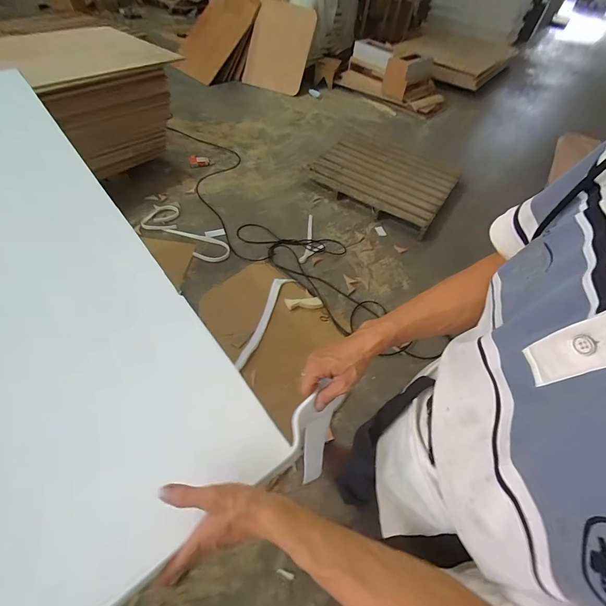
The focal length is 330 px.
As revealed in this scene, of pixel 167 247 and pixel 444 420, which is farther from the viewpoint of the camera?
pixel 167 247

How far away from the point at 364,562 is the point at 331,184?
2.64 meters

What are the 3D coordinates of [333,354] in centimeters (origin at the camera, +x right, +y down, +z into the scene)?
(4.5, 7.6, 48.0)

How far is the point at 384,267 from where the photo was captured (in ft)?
6.80

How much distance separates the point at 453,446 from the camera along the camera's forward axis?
30.2 cm

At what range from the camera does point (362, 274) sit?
79.56 inches

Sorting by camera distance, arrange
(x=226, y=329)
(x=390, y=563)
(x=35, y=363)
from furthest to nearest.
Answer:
1. (x=226, y=329)
2. (x=35, y=363)
3. (x=390, y=563)

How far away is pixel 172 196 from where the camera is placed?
96.29 inches

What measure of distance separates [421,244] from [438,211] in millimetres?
353

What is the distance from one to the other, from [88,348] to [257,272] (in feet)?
3.90

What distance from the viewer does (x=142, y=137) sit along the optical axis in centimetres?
243.0

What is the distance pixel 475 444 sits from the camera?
0.882 ft

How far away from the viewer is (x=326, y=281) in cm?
195.7

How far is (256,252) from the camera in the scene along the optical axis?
82.28 inches

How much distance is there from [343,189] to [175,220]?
1.31 m

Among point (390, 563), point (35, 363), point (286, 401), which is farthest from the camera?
point (286, 401)

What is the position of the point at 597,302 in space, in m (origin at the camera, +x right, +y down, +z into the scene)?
(0.168, 0.000, 0.186)

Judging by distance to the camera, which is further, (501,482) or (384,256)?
(384,256)

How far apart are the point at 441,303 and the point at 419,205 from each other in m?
2.28

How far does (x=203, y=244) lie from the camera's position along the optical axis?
6.876 feet

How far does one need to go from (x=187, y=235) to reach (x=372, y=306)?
128.8 cm

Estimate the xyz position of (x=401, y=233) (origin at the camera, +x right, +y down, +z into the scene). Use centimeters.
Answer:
(68.9, -48.5, 227.5)

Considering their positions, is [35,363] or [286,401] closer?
[35,363]
